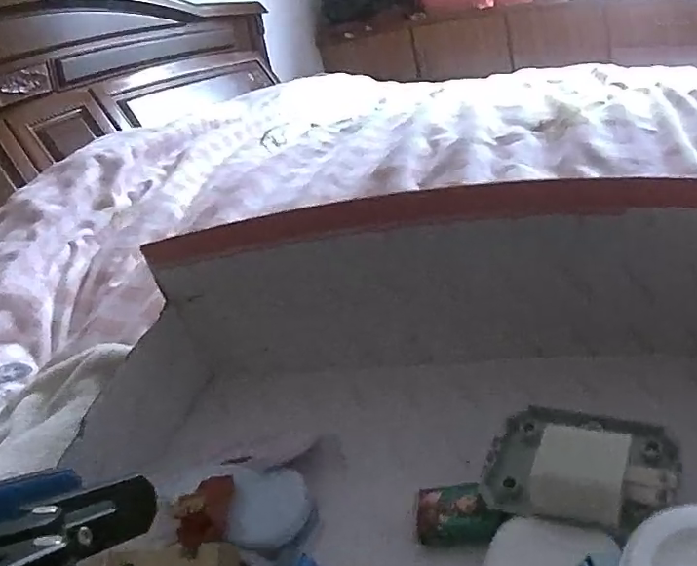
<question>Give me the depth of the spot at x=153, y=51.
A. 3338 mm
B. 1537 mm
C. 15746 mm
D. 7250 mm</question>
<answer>B</answer>
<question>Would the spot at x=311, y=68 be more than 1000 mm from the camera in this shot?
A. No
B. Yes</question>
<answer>B</answer>
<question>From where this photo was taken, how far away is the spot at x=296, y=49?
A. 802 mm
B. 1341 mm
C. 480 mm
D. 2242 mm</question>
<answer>D</answer>
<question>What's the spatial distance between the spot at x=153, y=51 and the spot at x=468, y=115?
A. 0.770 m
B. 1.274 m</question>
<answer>B</answer>
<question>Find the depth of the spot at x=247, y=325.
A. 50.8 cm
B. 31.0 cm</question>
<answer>B</answer>
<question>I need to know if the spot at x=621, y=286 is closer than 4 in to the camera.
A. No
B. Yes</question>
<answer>A</answer>
